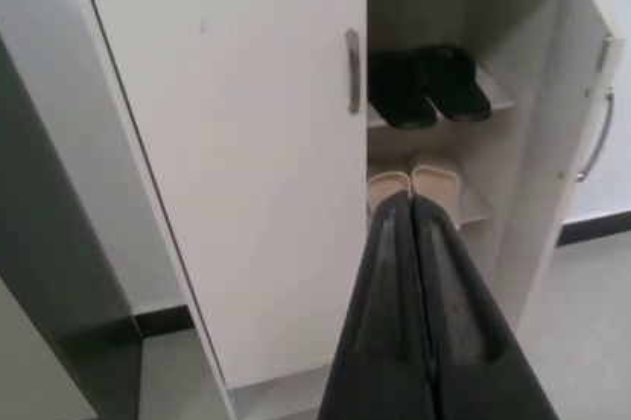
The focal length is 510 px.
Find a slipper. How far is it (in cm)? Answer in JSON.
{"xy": [453, 90], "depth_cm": 68.3}
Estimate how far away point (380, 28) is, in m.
0.780
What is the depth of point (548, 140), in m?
0.628
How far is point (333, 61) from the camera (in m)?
0.512
